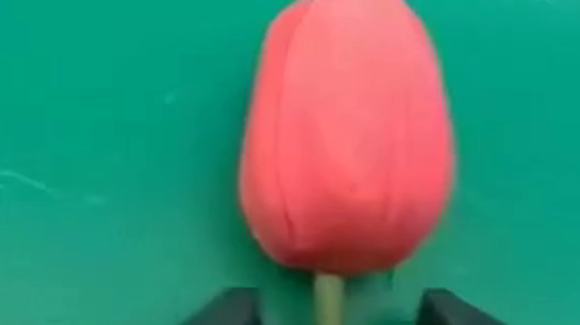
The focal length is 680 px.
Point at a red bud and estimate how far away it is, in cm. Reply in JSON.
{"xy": [351, 136], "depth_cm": 9.1}
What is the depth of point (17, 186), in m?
0.105
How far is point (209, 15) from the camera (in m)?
0.122
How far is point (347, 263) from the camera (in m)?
0.096
